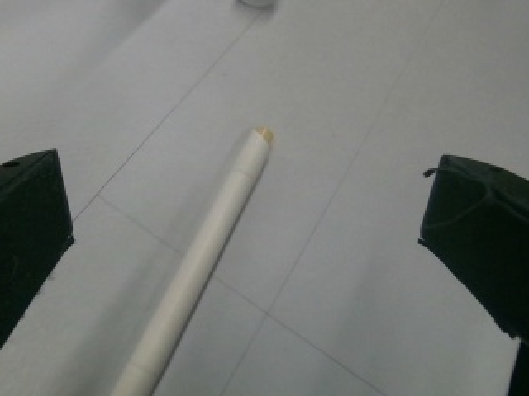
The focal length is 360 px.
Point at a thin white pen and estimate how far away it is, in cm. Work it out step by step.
Location: (202, 261)
Opposite edges: (182, 259), (210, 273)
Size in pixels = sqrt((210 - 182)**2 + (273 - 259)**2) = 31 px
True size ~ 1.3 cm
Depth = focal length * true size / size in pixels = 360 * 1.3 / 31 = 15.1 cm
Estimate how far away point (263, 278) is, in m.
0.16
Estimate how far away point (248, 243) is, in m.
0.16
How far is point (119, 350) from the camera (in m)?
0.14
